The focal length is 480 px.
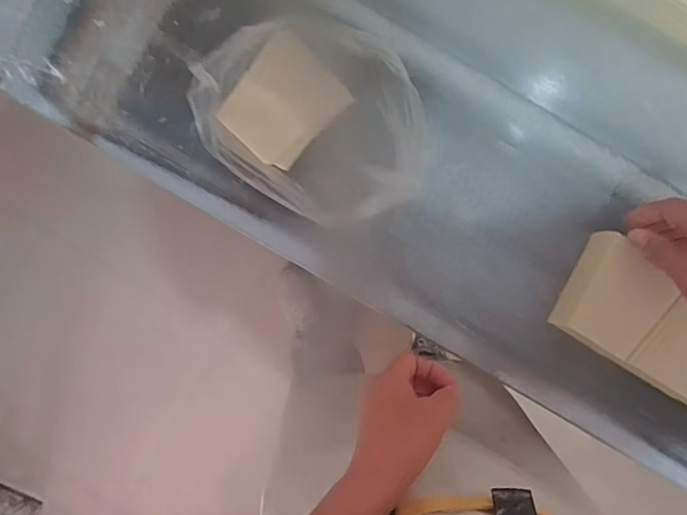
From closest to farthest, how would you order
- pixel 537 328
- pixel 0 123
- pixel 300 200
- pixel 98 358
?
pixel 300 200 → pixel 537 328 → pixel 0 123 → pixel 98 358

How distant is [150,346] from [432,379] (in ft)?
4.465

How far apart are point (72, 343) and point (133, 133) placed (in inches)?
48.67

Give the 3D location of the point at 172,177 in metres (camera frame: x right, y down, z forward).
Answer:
(-0.183, -0.086, 0.506)

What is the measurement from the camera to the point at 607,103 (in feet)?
1.722

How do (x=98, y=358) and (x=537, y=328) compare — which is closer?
(x=537, y=328)

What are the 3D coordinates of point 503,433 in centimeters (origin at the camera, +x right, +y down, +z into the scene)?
(21.4, 23.6, 64.5)

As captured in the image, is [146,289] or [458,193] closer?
[458,193]

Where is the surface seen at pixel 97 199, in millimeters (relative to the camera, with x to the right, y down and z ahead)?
(-739, -175, 1411)

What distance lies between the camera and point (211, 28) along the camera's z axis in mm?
496

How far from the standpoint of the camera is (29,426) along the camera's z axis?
57.09 inches

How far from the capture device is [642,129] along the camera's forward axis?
0.531 meters

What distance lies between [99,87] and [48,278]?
1.143m

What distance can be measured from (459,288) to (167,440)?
1470 mm

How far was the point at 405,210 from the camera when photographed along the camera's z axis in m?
0.503

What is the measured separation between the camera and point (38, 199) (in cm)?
133.9

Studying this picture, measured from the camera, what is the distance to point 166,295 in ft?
5.171

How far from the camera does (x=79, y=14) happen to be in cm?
49.7

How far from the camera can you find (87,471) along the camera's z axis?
1541mm

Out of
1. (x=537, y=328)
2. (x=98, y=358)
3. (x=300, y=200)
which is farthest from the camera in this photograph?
(x=98, y=358)

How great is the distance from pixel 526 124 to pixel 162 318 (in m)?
1.396

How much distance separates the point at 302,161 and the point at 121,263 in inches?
47.74
